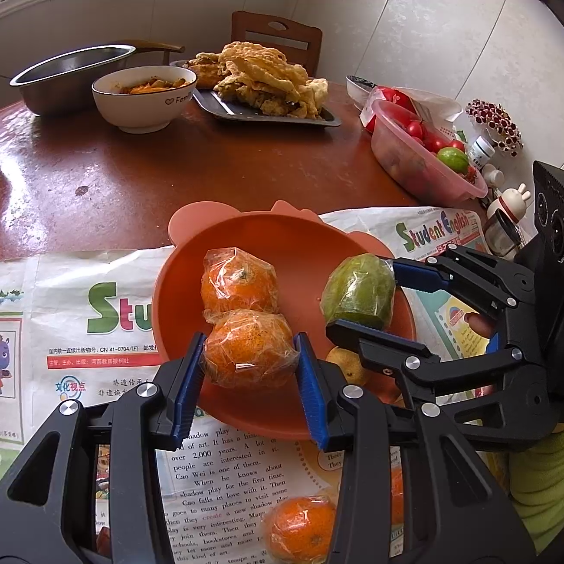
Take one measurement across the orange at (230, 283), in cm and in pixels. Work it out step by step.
Actual size ≈ 3.8 cm
Edge pixels: (201, 287), (275, 277)
Size in pixels = sqrt((275 - 201)^2 + (287 - 277)^2) = 75 px
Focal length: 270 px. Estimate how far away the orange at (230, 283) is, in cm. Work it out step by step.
Distance = focal length * actual size / size in pixels = 270 * 3.8 / 75 = 13.7 cm
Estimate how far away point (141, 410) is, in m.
0.07
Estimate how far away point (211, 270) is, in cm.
13.4
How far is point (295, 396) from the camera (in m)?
0.13
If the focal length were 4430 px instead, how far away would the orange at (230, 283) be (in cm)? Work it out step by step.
Distance = focal length * actual size / size in pixels = 4430 * 3.8 / 75 = 224.5 cm
